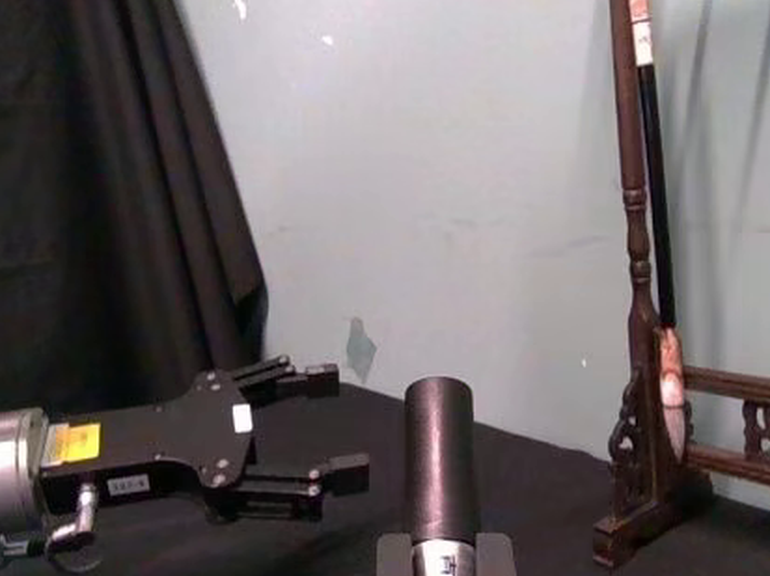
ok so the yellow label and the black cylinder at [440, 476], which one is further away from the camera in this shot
yellow label

